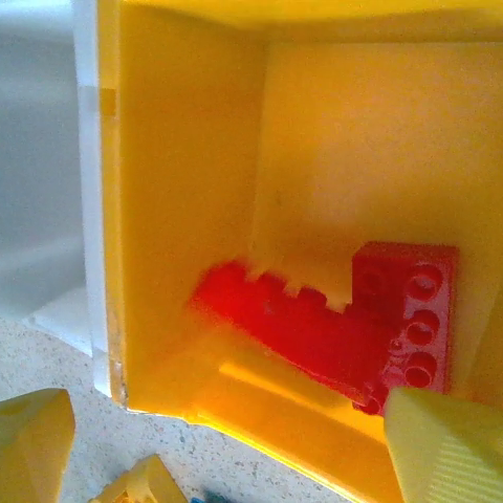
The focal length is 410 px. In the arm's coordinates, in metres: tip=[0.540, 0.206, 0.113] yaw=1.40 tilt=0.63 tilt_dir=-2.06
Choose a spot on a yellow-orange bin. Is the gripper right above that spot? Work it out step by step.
Yellow-orange bin: at (282, 133)
Where the gripper would land: (319, 324)
Offset right in the picture ≈ -0.034 m
Offset up in the picture ≈ 0.061 m
Picture right, in the arm's axes = (cos(yaw), sin(yaw)) = (cos(1.40), sin(1.40)) = (0.170, 0.985)
Picture up, in the arm's axes = (-sin(yaw), cos(yaw)) = (-0.985, 0.170)
Move = offset right × picture right + offset up × picture up = -0.034 × (0.170, 0.985) + 0.061 × (-0.985, 0.170) = (-0.066, -0.023) m
Goal = tip + move = (0.540, 0.206) + (-0.066, -0.023) = (0.474, 0.183) m
Length of the move = √((-0.066)² + (-0.023)²) = 0.070 m
Lined up (within 0.02 m)? 0.070 ≥ 0.02, so no
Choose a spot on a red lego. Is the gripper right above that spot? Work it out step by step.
Red lego: at (371, 348)
Where the gripper would land: (319, 324)
Offset right in the picture ≈ 0.016 m
Offset up in the picture ≈ -0.005 m
Picture right, in the arm's axes = (cos(yaw), sin(yaw)) = (cos(1.40), sin(1.40)) = (0.170, 0.985)
Picture up, in the arm's axes = (-sin(yaw), cos(yaw)) = (-0.985, 0.170)
Move = offset right × picture right + offset up × picture up = 0.016 × (0.170, 0.985) + (-0.005) × (-0.985, 0.170) = (0.008, 0.015) m
Goal = tip + move = (0.540, 0.206) + (0.008, 0.015) = (0.548, 0.221) m
Length of the move = √(0.008² + 0.015²) = 0.017 m
Lined up (within 0.02 m)? 0.017 < 0.02, so yes
